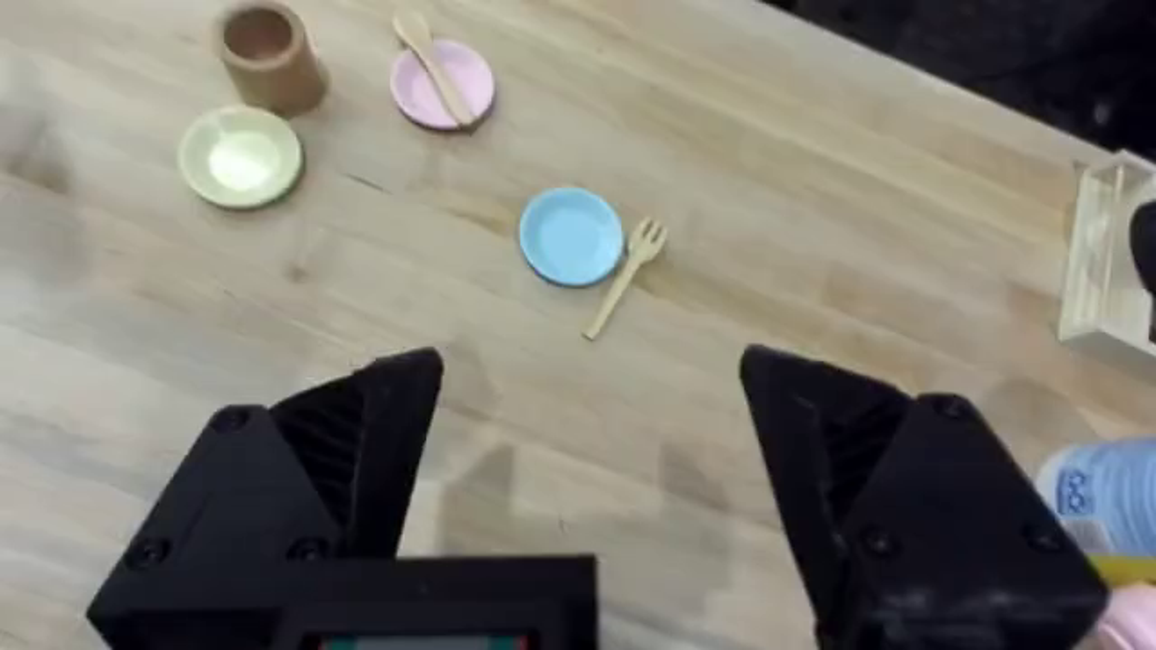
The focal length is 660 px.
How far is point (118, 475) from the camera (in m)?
0.41
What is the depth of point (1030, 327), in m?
0.56
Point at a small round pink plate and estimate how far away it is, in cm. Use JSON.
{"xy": [465, 82], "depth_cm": 52.2}
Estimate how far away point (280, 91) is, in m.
0.46
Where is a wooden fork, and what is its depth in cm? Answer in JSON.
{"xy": [627, 277], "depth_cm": 49.9}
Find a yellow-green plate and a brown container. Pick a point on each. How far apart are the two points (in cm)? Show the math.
Yellow-green plate: at (241, 156), depth ~ 47.4 cm
Brown container: at (268, 53), depth ~ 47.4 cm
Difference across the image ~ 7.7 cm
Depth difference = 47.4 - 47.4 = 0.0 cm
Total distance = sqrt(difference across the image**2 + depth difference**2) = sqrt(7.7**2 + 0.0**2) = 7.7 cm
